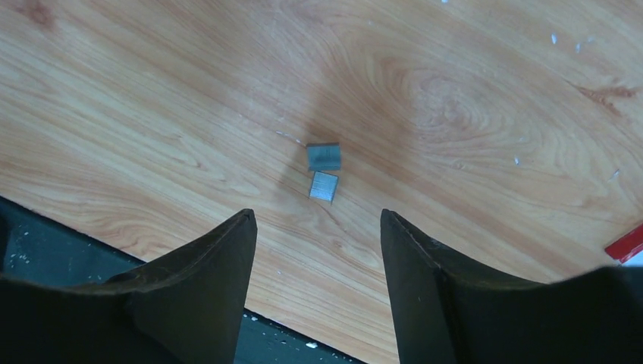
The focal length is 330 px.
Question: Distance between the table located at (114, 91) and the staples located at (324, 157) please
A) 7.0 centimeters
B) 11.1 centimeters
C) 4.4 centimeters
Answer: B

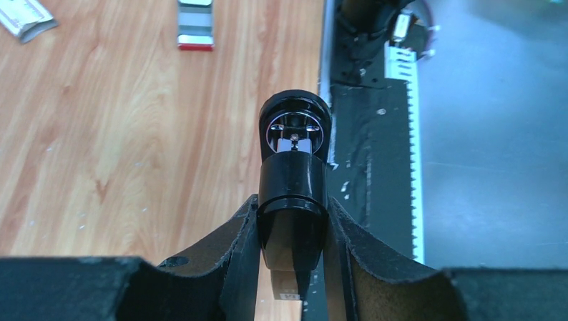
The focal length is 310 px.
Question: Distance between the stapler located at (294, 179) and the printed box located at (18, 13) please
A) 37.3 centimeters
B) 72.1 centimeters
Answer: A

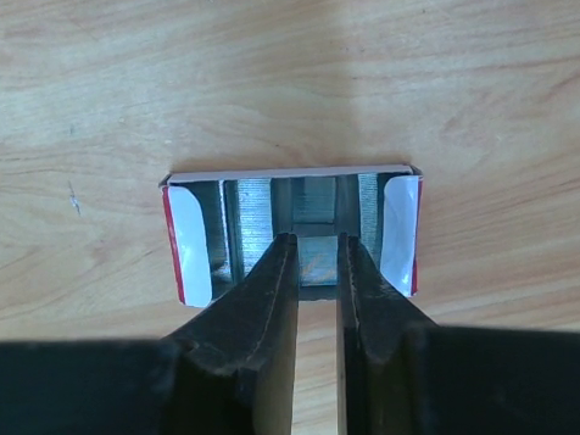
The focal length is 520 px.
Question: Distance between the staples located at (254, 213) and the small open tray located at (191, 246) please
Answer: 2.0 centimeters

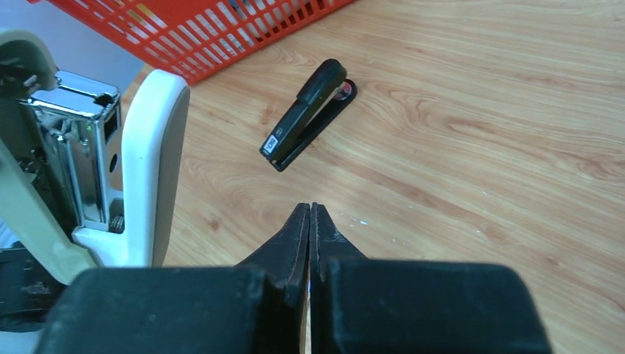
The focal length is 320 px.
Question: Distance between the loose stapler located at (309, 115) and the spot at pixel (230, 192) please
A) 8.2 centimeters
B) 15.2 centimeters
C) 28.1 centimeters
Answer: B

